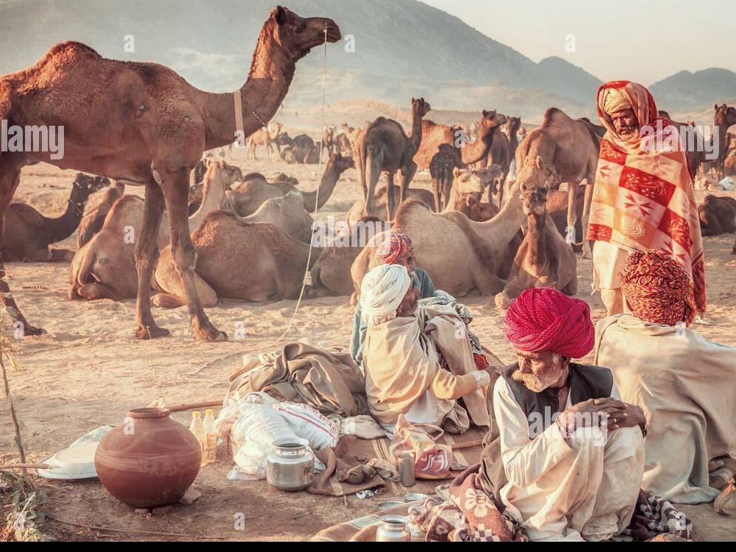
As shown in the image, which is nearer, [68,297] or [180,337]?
[180,337]

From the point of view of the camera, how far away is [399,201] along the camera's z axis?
18583 mm

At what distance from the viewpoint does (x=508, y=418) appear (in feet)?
12.6

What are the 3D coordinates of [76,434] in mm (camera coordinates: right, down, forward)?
(-1859, 1014, 6076)

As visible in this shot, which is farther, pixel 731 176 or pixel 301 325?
pixel 731 176

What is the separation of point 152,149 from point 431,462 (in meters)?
4.89

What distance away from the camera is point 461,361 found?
234 inches

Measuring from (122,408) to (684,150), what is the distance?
166 inches

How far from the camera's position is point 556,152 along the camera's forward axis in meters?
14.4

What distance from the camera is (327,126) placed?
192ft

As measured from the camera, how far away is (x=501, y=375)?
3939 mm

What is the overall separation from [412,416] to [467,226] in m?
5.67

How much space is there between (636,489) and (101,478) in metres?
2.58

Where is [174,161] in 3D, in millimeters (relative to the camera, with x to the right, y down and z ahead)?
(-1818, -1078, 8946)

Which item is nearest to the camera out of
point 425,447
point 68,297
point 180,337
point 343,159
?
point 425,447

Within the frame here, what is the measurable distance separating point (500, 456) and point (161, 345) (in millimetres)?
5402

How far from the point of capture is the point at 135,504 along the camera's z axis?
4.76 meters

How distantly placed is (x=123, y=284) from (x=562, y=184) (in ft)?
28.5

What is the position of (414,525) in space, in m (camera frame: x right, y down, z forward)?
(0.20, 1.06, 4.07)

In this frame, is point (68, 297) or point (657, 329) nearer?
point (657, 329)

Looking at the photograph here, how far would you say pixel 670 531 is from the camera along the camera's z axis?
4.09 meters

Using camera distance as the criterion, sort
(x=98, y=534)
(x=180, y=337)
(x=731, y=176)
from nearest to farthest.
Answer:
(x=98, y=534) → (x=180, y=337) → (x=731, y=176)

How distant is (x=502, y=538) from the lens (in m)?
3.80
